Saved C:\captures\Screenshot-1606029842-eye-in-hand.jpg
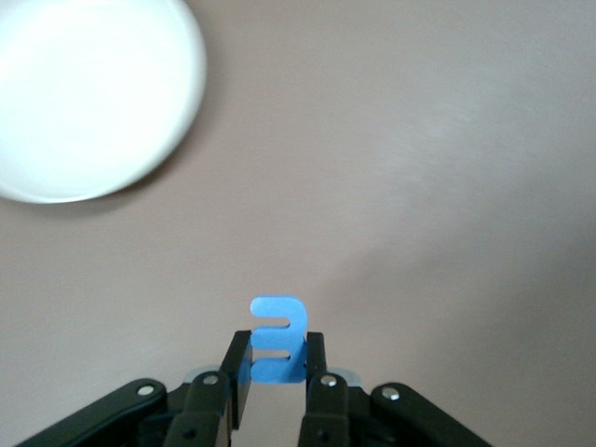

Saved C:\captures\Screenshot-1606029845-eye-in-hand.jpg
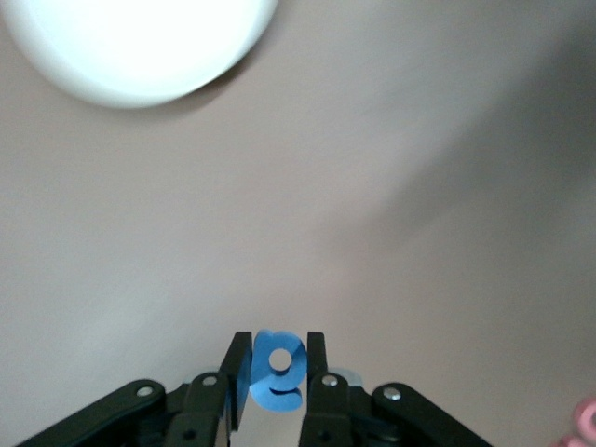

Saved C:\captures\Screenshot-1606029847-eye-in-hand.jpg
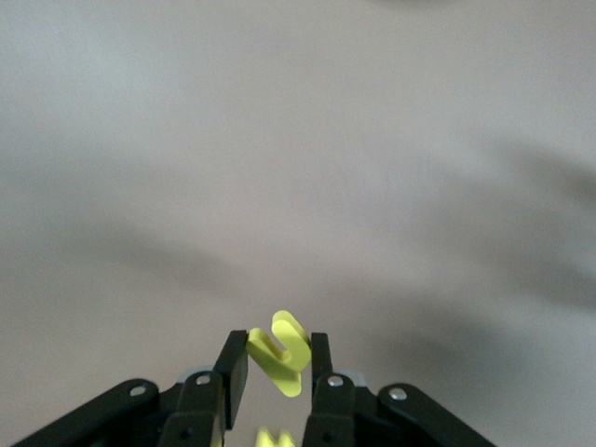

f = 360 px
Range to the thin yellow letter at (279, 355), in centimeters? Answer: Around 15.2 cm.
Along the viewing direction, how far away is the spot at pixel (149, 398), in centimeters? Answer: Around 10.7 cm.
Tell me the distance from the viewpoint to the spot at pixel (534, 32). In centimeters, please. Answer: Around 31.4 cm.
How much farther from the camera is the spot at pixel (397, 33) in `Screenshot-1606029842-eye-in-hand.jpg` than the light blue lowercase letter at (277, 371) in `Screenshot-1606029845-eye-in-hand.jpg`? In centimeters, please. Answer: 14.2 cm.
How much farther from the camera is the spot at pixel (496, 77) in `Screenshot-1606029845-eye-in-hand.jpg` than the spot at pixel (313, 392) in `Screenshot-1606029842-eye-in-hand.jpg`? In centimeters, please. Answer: 17.8 cm.
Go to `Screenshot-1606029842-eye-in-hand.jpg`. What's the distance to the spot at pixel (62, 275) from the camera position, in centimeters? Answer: Around 27.5 cm.
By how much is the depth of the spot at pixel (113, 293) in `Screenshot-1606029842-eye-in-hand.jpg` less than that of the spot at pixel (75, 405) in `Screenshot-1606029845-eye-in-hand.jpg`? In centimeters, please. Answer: 4.6 cm.
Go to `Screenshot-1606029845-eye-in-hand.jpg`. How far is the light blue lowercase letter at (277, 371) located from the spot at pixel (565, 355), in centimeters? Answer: Around 28.8 cm.
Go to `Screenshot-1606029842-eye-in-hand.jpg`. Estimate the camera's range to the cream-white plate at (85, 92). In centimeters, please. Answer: Around 29.0 cm.
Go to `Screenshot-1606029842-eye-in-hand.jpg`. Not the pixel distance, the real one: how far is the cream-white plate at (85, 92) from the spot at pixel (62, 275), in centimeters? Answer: Around 14.7 cm.
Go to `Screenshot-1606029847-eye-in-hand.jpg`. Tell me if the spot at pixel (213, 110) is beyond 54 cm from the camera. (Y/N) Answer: N.
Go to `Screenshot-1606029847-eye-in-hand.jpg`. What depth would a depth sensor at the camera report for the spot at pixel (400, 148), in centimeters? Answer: Around 31.6 cm.
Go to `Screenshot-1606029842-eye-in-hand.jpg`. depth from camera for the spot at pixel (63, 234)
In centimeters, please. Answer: Around 28.0 cm.
